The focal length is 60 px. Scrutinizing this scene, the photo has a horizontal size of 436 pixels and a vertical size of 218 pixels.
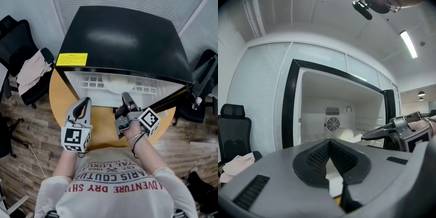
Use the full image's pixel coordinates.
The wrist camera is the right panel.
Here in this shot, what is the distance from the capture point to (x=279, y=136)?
648 millimetres

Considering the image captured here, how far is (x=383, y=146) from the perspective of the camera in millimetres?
228

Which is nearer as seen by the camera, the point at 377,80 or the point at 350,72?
the point at 350,72

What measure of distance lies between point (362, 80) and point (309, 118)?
28.2 centimetres

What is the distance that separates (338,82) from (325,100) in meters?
0.186

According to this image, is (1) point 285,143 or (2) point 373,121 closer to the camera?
(1) point 285,143

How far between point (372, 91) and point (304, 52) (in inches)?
46.14

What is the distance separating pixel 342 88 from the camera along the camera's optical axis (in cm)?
20.2

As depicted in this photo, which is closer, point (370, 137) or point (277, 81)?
point (370, 137)

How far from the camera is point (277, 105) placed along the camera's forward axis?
0.666 meters

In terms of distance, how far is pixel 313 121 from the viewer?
12.63 inches

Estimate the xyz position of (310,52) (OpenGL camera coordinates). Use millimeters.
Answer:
(-269, 918, -839)

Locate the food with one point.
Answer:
(344,134)

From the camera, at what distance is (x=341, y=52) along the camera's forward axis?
1.036 meters

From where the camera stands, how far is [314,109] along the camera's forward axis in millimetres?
326

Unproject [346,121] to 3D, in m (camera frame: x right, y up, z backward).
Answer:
(0.122, -0.077, -0.392)

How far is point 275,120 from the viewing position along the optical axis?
646mm

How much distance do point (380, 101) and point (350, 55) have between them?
55.69 inches
